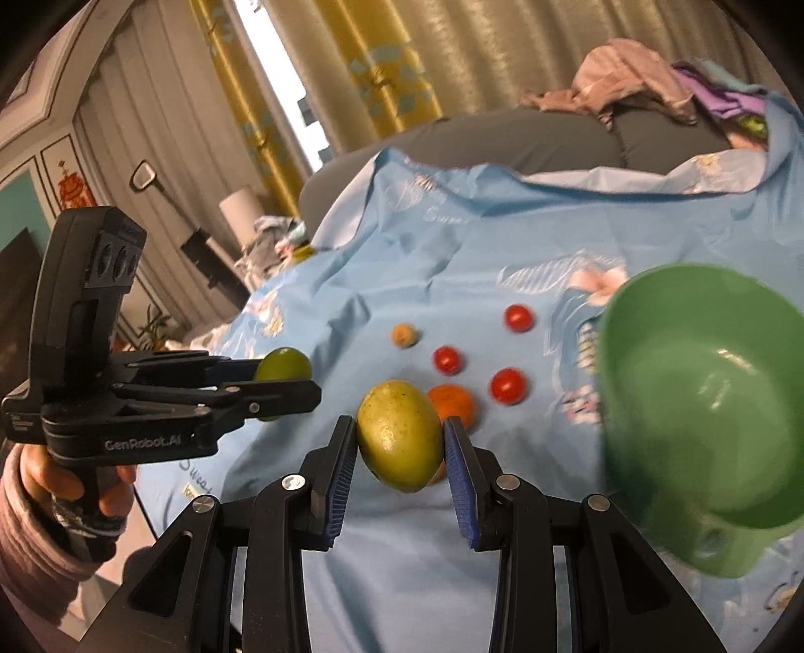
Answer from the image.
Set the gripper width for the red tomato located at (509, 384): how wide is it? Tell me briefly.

To grasp the red tomato located at (509, 384), the gripper must open about 0.029 m.

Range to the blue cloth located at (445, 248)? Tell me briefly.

From the viewpoint of this photo, the blue cloth located at (445, 248) is 0.450 m away.

